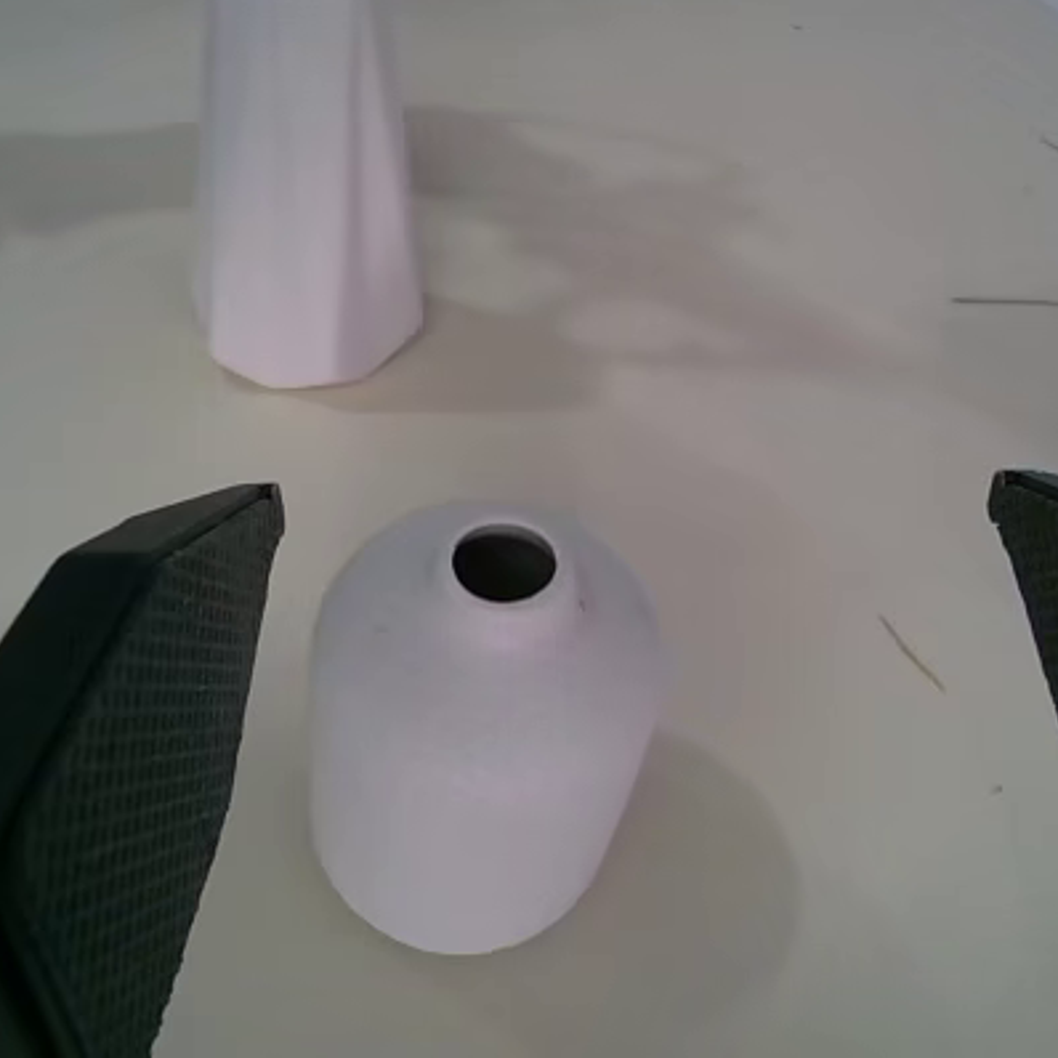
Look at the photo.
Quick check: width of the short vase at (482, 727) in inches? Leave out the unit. 2.5
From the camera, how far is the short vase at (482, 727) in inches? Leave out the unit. 7.1
